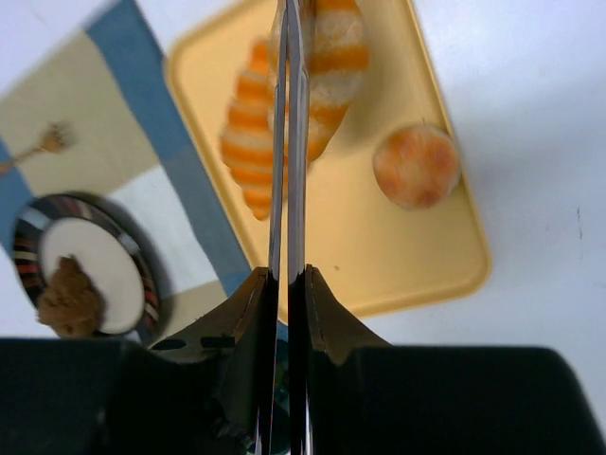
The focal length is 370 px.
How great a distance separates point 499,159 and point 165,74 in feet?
1.013

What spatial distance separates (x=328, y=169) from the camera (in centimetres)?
33.8

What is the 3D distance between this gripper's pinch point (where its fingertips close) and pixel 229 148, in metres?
0.195

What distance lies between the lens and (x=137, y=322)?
0.461m

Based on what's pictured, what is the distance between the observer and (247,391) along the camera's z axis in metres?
0.081

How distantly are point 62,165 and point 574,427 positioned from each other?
50.8 centimetres

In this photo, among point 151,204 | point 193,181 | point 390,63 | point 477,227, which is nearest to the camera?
point 390,63

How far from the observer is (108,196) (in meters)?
0.422

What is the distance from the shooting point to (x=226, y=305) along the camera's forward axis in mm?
100

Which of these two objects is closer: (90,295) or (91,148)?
(91,148)

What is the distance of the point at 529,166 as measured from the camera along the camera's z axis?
29.2 centimetres

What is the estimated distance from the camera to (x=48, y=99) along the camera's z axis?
15.81 inches

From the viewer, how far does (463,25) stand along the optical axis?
0.895ft

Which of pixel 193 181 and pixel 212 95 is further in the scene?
pixel 193 181

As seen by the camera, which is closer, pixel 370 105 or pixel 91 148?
pixel 370 105

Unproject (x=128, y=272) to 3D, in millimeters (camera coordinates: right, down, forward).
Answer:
(-210, 47, 442)

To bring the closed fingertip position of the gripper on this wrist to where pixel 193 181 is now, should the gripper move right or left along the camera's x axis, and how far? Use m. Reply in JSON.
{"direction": "left", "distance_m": 0.107}

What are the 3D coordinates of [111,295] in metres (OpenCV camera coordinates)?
(-0.243, 0.078, 0.466)

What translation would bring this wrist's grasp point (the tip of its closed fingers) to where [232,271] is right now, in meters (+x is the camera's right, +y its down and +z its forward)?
(-0.071, 0.025, 0.256)

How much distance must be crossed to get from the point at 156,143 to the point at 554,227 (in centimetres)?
37.6

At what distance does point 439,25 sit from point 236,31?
0.548 ft

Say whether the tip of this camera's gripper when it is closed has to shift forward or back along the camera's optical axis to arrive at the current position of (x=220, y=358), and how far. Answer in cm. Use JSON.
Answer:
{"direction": "back", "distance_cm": 9.0}

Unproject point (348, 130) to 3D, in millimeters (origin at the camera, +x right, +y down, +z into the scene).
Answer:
(40, -89, 322)

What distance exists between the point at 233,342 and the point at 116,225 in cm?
38.2

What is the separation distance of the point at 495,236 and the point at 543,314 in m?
0.086

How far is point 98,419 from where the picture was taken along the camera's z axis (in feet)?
0.098

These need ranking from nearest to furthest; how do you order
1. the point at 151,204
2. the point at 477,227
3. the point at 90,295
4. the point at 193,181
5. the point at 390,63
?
1. the point at 390,63
2. the point at 477,227
3. the point at 193,181
4. the point at 151,204
5. the point at 90,295
